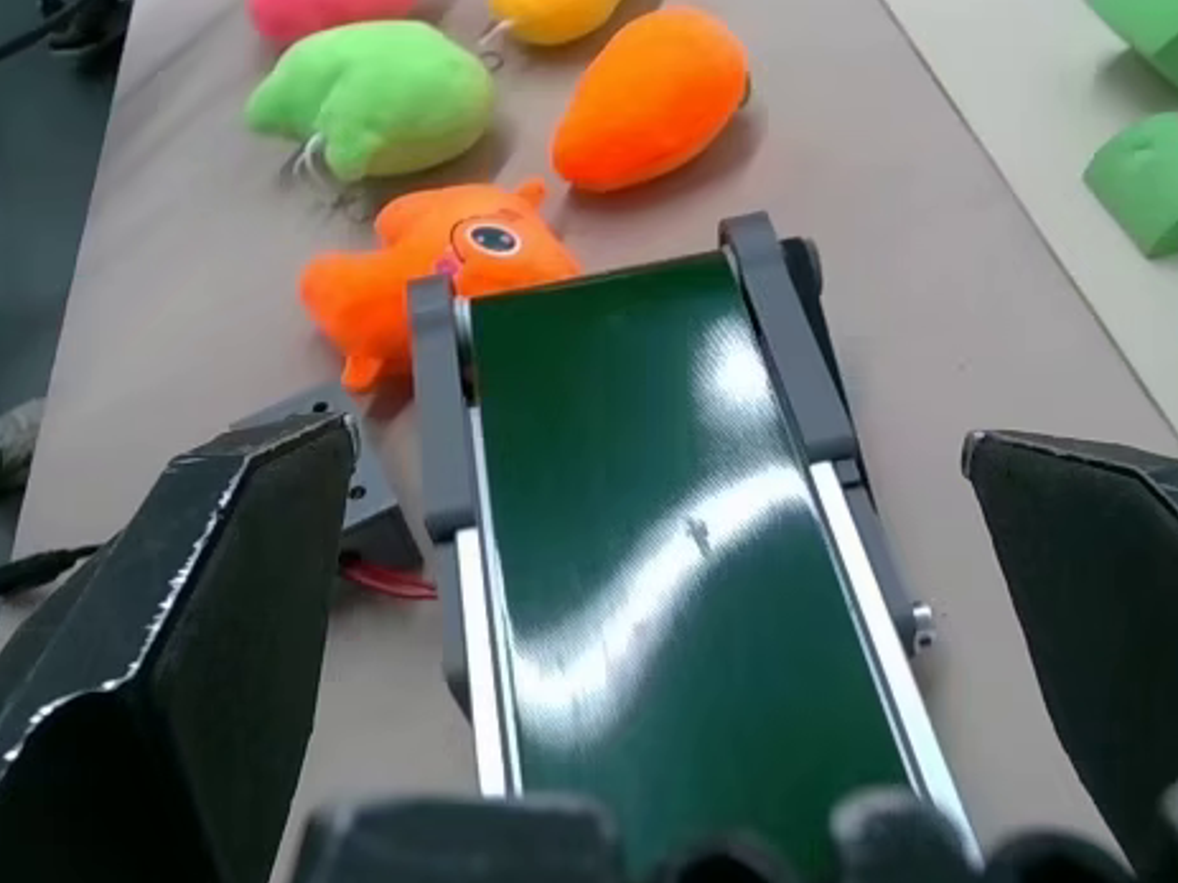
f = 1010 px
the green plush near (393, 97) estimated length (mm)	104
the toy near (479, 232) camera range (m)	0.337
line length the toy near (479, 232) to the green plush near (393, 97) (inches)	3.7
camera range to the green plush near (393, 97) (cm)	39.6
